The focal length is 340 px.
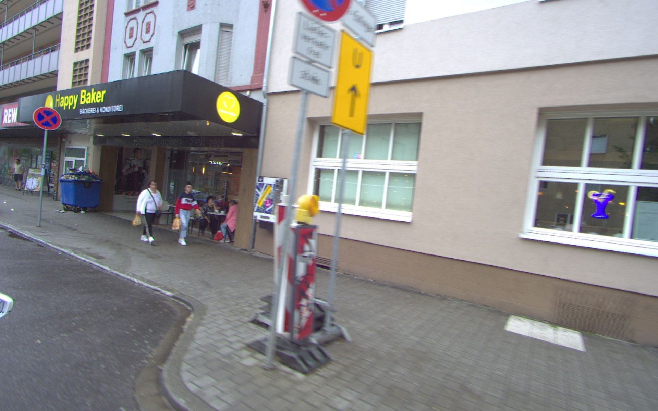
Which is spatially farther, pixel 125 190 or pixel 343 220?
pixel 125 190

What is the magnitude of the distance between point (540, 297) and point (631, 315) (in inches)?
42.5

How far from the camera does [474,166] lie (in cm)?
589

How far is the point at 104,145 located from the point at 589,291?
16.0 meters

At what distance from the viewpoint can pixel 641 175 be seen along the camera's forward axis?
5000mm

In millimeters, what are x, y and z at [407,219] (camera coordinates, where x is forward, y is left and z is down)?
(6732, -1539, 92)

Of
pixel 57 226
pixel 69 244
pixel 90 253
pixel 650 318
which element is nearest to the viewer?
pixel 650 318

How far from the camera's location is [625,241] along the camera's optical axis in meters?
5.06

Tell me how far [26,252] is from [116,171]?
8384 millimetres

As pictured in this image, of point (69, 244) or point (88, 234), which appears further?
point (88, 234)

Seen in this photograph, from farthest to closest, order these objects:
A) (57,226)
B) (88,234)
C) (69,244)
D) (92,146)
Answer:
(92,146), (57,226), (88,234), (69,244)

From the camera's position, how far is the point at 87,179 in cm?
1285

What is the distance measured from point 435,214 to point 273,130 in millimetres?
4515

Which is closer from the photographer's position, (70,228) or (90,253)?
(90,253)

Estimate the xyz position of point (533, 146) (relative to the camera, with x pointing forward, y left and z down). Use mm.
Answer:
(5471, -3289, -1056)

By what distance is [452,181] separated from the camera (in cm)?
608

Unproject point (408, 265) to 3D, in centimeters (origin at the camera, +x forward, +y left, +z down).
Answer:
(650, -150, 94)

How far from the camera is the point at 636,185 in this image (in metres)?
5.03

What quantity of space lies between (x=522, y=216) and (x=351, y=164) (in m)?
3.60

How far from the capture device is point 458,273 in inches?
237

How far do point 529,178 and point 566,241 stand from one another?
108cm

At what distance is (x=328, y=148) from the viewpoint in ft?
26.8

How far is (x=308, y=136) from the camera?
26.4ft
